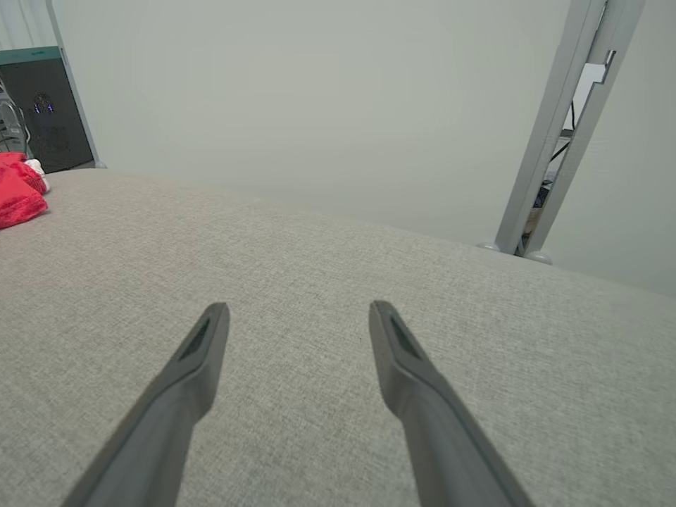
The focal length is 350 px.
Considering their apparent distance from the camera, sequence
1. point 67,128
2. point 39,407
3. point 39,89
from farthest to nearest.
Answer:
1. point 67,128
2. point 39,89
3. point 39,407

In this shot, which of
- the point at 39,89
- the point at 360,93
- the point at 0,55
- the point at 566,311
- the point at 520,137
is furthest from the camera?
the point at 39,89

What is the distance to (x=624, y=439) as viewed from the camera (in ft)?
0.47

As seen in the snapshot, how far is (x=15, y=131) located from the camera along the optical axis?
1202 mm

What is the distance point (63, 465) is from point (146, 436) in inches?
3.83

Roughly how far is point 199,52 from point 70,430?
0.68m

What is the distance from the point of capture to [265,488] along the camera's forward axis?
11.2 cm

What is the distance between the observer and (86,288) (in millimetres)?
202

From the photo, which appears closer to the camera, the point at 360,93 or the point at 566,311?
the point at 566,311

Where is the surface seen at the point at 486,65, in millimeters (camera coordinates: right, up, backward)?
(184, 235, -478)

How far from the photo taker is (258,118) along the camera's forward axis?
64.1cm

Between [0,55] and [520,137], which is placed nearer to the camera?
[520,137]

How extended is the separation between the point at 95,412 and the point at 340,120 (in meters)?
0.54

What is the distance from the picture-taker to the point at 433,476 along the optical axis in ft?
0.21

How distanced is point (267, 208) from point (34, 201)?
216 millimetres

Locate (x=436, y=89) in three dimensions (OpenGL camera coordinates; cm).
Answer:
(13.1, 22.3, -51.1)

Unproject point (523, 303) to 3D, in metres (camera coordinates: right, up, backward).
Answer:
(0.112, -0.031, -0.225)

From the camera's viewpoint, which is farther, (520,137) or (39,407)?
(520,137)

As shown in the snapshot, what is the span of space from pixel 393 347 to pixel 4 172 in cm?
41.5

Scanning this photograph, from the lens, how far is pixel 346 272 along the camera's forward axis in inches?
9.31

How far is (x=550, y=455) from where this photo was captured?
0.442 feet

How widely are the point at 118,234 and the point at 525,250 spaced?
0.55 m

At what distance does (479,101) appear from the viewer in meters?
0.50
